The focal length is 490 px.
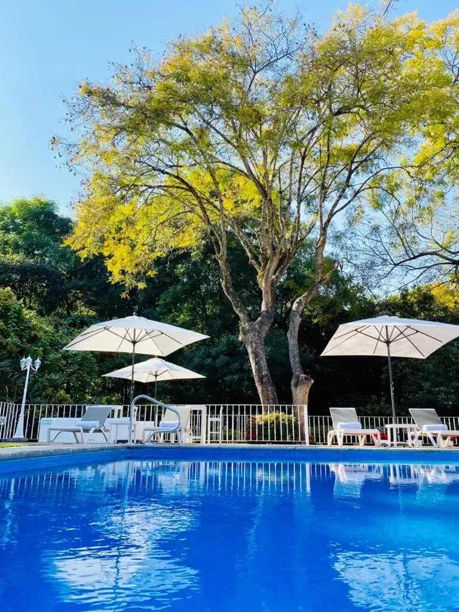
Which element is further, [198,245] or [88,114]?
[198,245]

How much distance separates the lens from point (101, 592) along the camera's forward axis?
2387mm

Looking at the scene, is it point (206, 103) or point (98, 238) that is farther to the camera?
point (98, 238)

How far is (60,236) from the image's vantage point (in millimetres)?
26609

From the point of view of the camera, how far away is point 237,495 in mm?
5594

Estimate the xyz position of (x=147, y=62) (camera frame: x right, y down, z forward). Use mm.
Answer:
(-2198, -6562, 13141)

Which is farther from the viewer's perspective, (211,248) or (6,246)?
(6,246)

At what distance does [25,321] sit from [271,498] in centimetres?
1408

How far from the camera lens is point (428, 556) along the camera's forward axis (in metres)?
3.15

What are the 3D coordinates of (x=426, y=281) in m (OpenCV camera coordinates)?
(7.26, -0.89, 17.98)

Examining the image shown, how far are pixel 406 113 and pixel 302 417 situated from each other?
27.0 ft

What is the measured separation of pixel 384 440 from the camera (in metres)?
12.9

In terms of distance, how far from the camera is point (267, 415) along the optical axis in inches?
486

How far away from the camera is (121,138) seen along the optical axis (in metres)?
13.7

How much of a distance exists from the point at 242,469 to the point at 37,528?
5146 mm

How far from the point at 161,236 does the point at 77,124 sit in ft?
16.6

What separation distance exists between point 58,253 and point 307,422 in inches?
715

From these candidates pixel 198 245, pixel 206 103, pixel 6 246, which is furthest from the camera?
pixel 6 246

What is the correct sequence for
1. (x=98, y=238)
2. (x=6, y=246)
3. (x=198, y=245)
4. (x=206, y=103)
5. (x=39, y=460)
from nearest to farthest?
(x=39, y=460) → (x=206, y=103) → (x=98, y=238) → (x=198, y=245) → (x=6, y=246)

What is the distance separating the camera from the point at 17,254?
24.8 m

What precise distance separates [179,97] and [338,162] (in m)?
5.55

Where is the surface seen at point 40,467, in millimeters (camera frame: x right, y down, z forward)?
(-2928, 2501, 7574)

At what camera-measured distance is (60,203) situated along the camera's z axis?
2855 centimetres
